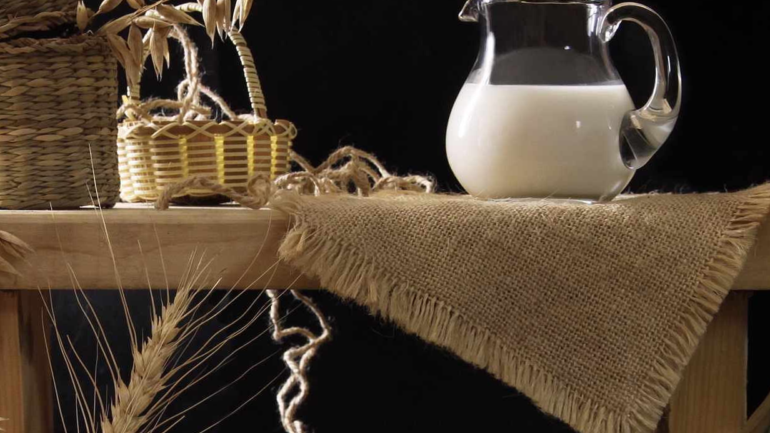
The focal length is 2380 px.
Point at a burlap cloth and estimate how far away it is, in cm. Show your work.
Pixel: (544, 288)
Endpoints: (285, 250), (717, 307)
Size in pixels = √((717 - 285)² + (307 - 250)²) = 436 px
Real size ≈ 20.1 cm
Distance from the camera = focal length · real size / size in pixels = 2380 · 20.1 / 436 = 109.7 cm
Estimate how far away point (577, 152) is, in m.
1.13
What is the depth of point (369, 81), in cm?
136.0
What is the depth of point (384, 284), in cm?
109.8
